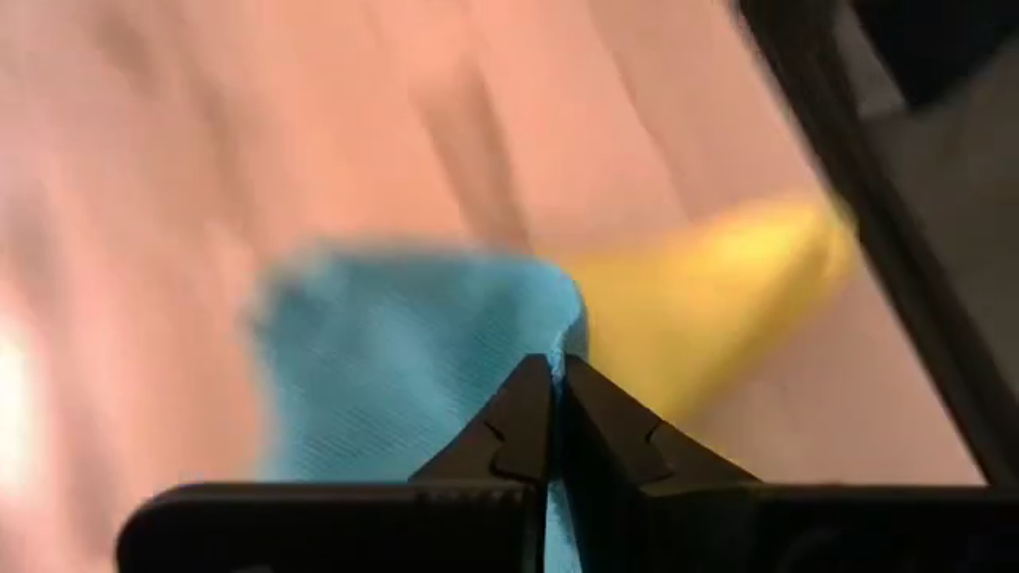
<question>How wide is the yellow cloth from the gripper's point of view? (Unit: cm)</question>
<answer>5 centimetres</answer>
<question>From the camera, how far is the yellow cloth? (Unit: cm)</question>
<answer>17 centimetres</answer>
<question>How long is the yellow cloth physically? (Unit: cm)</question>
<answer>9 centimetres</answer>
